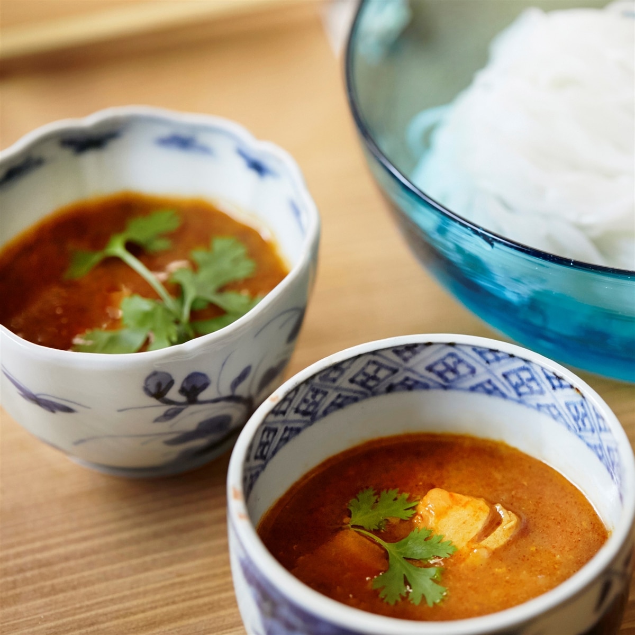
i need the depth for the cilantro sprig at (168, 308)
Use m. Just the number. 0.28
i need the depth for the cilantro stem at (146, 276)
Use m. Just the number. 0.30
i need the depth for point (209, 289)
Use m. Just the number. 0.29
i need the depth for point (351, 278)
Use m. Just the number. 0.33
